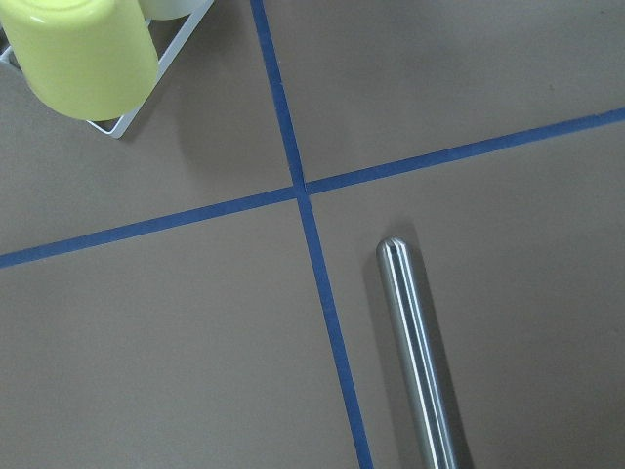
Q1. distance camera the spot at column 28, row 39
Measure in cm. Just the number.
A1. 20.5

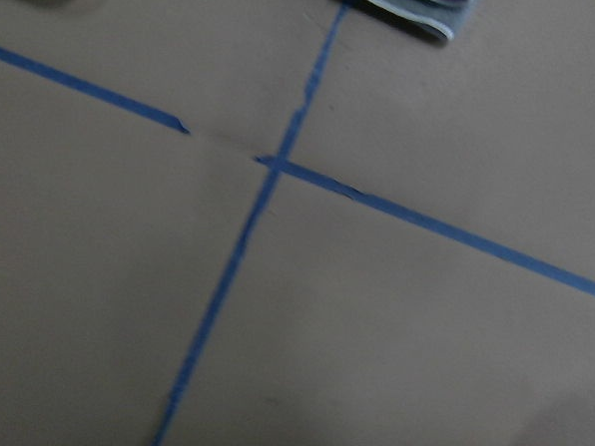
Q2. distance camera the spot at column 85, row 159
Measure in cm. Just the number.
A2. 36.0

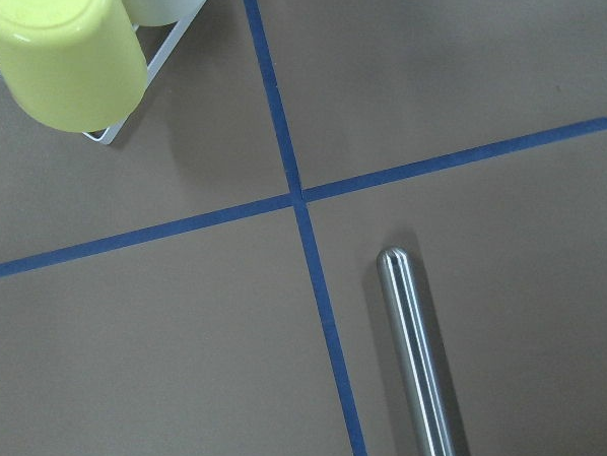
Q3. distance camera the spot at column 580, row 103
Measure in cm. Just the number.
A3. 34.2

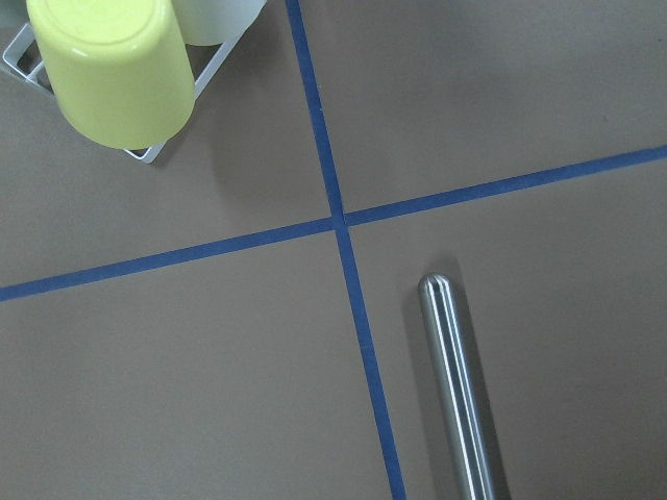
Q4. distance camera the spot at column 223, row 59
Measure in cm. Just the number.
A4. 35.5

